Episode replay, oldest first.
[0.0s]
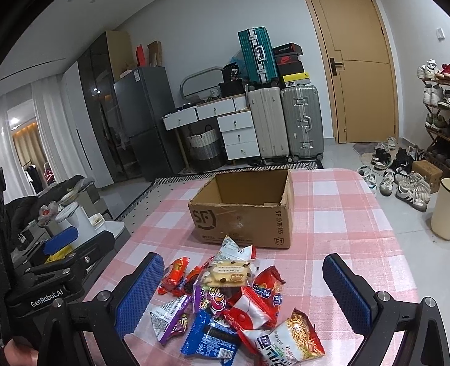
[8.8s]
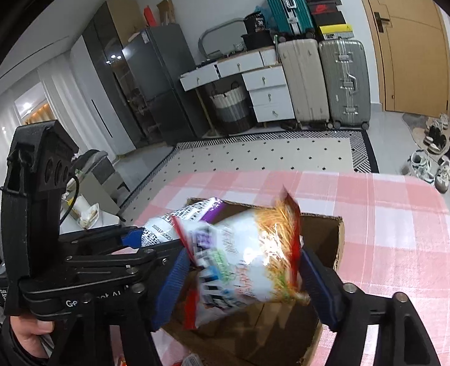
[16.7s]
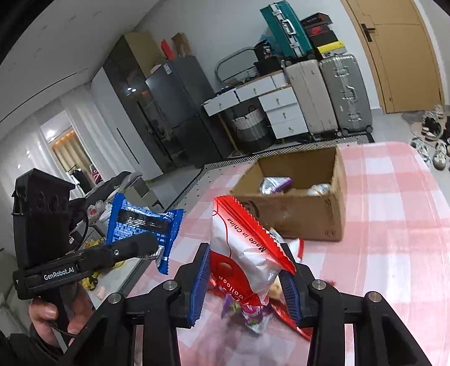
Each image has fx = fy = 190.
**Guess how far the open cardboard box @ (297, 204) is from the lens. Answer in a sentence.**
It's about 0.279m away.

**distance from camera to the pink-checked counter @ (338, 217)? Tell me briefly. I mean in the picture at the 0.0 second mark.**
0.383m or so.

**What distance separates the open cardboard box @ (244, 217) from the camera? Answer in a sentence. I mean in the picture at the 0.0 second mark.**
The open cardboard box @ (244, 217) sits about 0.347m away.

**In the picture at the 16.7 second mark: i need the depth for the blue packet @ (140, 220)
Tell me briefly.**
Somewhere near 0.168m.

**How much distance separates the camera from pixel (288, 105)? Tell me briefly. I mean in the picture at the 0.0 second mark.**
About 1.657m from the camera.

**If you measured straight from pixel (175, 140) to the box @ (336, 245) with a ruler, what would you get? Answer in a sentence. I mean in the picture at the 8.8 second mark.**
That's roughly 2.380m.

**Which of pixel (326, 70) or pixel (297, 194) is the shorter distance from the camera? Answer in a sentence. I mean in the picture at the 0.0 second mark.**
It looks like pixel (297, 194) is nearer.

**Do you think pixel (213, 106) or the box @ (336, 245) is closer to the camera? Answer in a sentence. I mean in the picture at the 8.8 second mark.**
The box @ (336, 245) sits closer.

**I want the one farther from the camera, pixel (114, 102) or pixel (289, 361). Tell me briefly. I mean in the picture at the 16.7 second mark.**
Looks like pixel (114, 102).

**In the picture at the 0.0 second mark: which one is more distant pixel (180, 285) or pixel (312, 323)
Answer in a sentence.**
Pixel (180, 285) is further away.

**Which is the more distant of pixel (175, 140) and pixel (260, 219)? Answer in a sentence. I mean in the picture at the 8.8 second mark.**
Pixel (175, 140) is more distant.

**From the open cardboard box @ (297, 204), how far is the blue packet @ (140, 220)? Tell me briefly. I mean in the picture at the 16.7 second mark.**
About 0.221m apart.

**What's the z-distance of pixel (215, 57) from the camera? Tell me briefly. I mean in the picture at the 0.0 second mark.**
Roughly 2.040m.

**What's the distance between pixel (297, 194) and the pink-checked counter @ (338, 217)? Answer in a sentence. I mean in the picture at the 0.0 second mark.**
My estimate is 0.149m.

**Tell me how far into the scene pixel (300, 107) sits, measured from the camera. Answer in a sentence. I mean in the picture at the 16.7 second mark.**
That's 1.645m.

